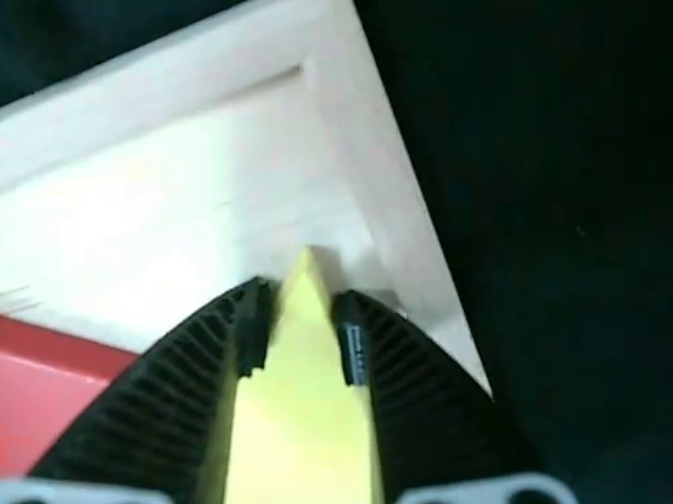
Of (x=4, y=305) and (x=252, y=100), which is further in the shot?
(x=4, y=305)

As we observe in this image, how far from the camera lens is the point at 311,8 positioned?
8.7cm

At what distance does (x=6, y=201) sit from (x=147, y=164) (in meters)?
0.03

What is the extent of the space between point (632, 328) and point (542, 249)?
0.03 meters

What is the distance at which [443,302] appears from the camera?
0.402ft

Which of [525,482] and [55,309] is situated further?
[55,309]

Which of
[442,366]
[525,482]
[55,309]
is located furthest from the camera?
[55,309]

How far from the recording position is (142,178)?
0.349 feet

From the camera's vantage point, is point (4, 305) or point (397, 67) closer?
point (397, 67)

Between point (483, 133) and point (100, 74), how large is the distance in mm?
62

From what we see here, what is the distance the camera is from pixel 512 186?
109mm

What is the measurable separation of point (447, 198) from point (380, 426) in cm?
4.2

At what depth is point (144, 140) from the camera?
0.335ft

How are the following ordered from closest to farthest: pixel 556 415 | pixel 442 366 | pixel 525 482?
pixel 525 482
pixel 442 366
pixel 556 415

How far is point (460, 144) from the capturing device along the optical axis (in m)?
0.10

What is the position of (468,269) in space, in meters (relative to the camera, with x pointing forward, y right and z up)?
(0.120, 0.025, -0.003)

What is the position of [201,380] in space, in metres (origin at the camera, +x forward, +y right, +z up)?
(0.100, -0.021, -0.020)

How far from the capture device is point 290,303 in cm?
11.7

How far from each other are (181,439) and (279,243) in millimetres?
40

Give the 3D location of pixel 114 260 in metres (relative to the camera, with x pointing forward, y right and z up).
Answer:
(0.117, -0.042, -0.001)

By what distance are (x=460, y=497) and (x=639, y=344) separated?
7.3 centimetres

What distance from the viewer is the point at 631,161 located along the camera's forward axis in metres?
0.11

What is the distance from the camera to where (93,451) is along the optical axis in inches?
3.39
